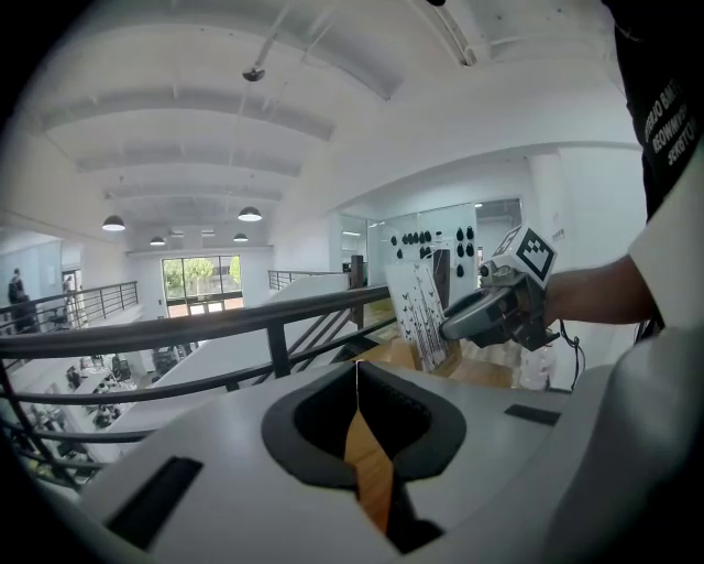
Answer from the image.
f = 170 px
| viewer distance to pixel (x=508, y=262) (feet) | 0.5 |
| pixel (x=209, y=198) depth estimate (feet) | 12.5 |
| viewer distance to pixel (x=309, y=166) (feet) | 11.1 |
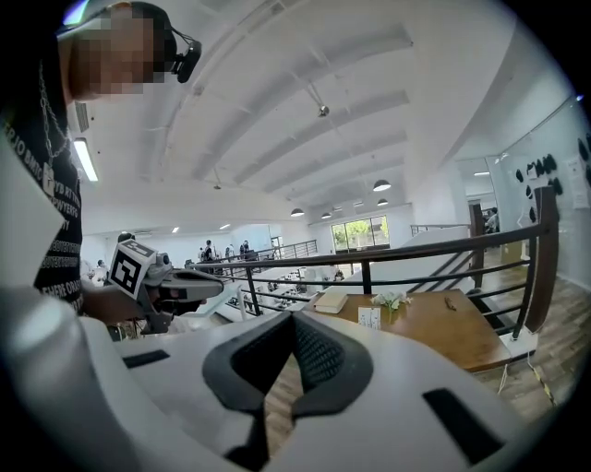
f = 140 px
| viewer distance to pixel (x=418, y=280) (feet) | 2.4 |
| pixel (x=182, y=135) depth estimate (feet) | 6.5 |
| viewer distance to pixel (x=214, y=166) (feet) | 10.3 |
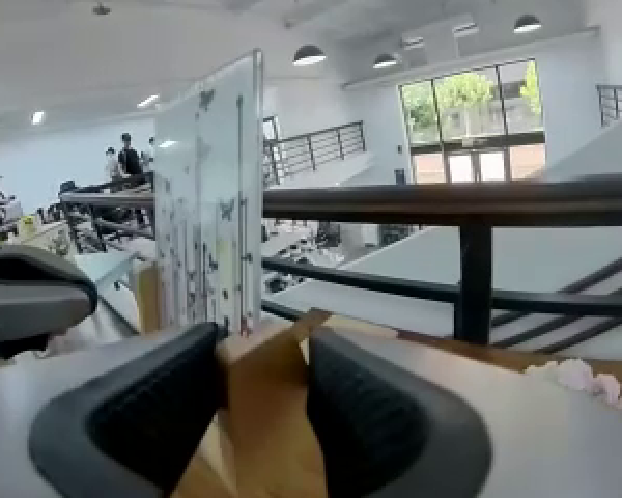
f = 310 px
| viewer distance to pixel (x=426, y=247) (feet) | 7.4 |
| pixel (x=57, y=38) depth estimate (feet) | 8.9 |
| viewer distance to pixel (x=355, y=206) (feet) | 2.3 |
